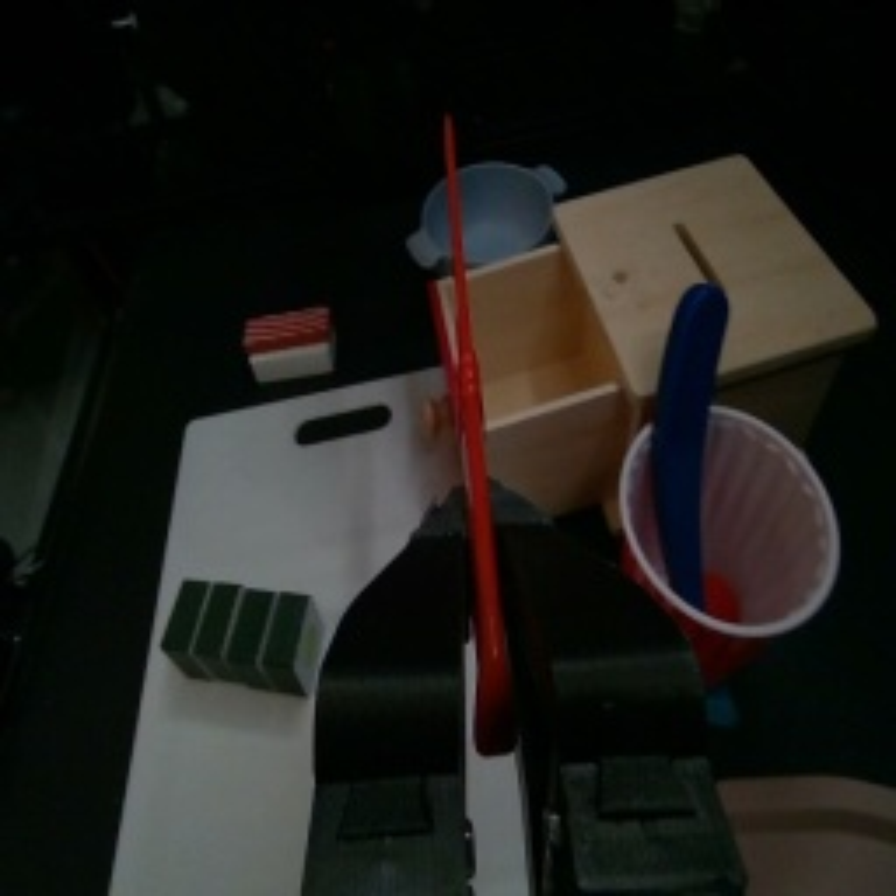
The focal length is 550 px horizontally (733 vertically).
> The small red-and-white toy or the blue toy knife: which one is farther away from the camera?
The small red-and-white toy.
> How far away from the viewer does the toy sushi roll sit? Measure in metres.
Approx. 0.334 m.
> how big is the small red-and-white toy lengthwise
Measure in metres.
Approx. 0.080 m.
